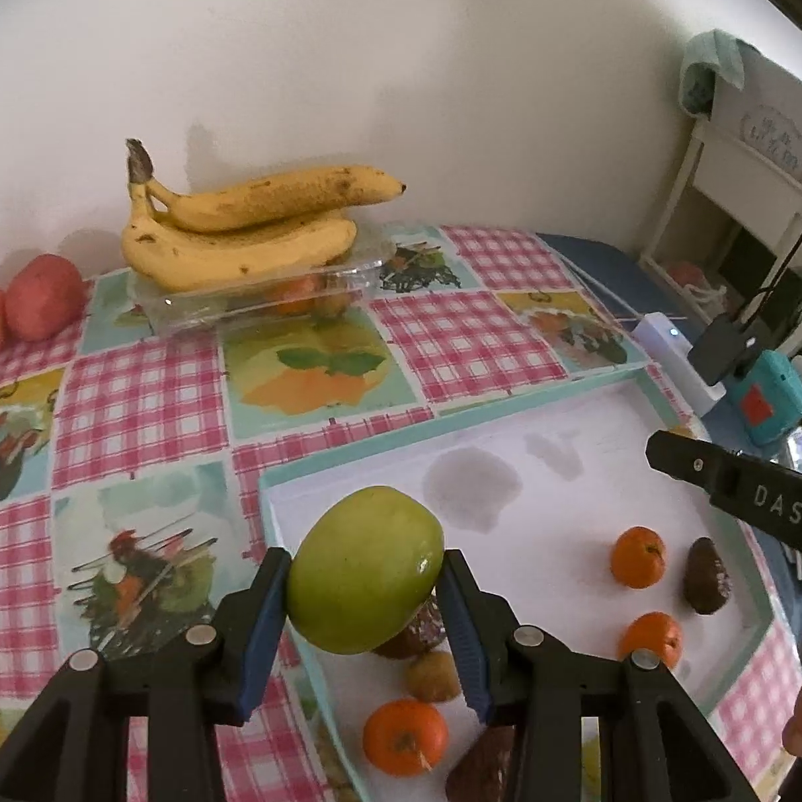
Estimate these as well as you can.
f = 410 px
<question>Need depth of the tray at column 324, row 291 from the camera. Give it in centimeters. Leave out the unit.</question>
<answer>24.5</answer>
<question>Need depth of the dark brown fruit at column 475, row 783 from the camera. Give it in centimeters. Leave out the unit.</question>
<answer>11.6</answer>
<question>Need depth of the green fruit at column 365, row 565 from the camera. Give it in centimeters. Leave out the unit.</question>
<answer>9.5</answer>
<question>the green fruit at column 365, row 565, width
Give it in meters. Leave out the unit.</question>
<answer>0.034</answer>
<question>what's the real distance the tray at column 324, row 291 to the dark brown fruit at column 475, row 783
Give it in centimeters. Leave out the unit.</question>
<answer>27.6</answer>
